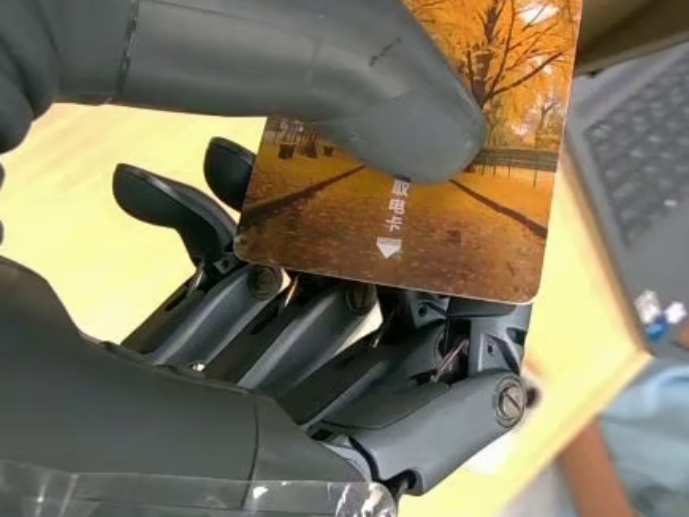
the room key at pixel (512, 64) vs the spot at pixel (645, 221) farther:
The spot at pixel (645, 221)
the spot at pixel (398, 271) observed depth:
5.0 inches
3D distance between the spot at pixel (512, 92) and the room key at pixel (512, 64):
0.2 inches
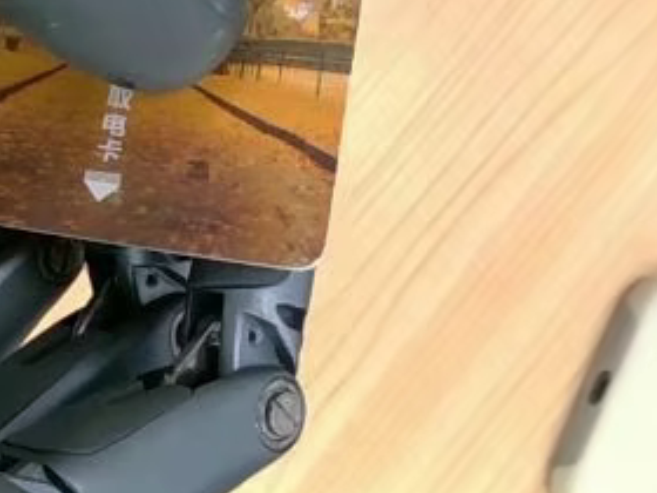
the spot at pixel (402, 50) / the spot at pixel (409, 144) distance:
1.0 inches
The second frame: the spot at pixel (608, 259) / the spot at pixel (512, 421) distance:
2.4 inches
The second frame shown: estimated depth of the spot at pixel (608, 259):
13.0 inches
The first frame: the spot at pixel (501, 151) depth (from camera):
4.9 inches
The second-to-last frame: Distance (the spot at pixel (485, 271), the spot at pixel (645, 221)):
16.4 inches
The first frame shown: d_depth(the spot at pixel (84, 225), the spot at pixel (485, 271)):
8.4 inches
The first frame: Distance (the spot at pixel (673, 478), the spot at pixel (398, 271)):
30.7 inches
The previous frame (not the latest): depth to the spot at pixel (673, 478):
29.8 inches
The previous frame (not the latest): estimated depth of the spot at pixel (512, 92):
4.9 inches
